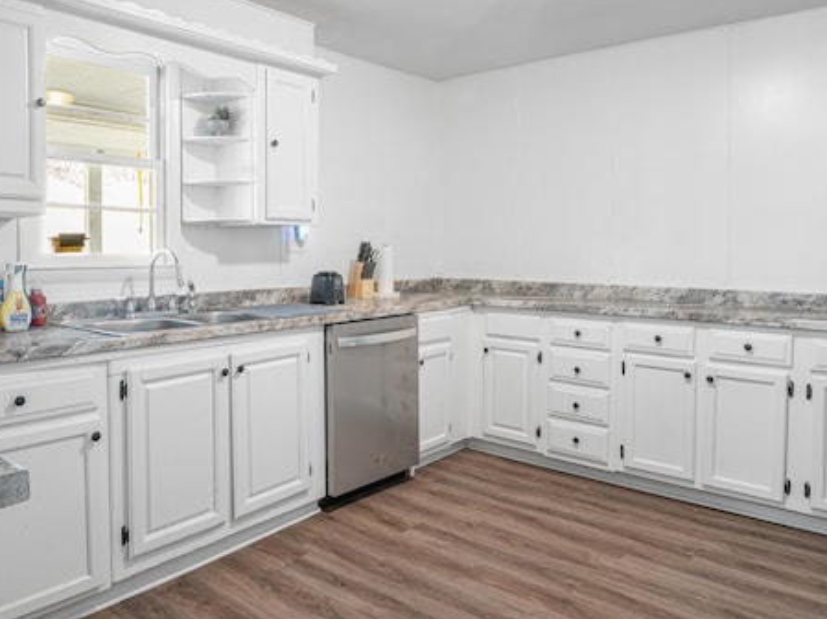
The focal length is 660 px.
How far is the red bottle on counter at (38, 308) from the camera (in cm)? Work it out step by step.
Edge pixels: (37, 288), (39, 327)
Real size ≈ 15.6 cm
Size in pixels = √((39 - 37)² + (327 - 288)²) = 39 px
Depth = focal length × real size / size in pixels = 660 × 15.6 / 39 = 264.0 cm
